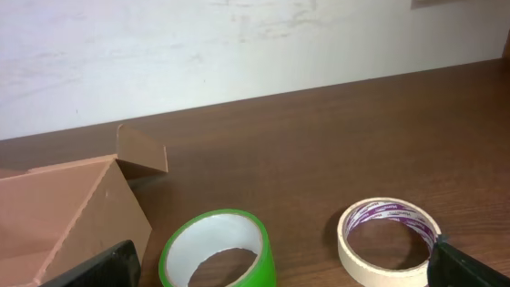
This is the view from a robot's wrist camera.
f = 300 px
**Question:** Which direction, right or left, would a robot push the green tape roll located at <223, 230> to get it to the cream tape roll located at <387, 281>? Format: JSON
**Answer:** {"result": "right"}

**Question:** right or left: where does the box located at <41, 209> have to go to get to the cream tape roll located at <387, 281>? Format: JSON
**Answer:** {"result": "right"}

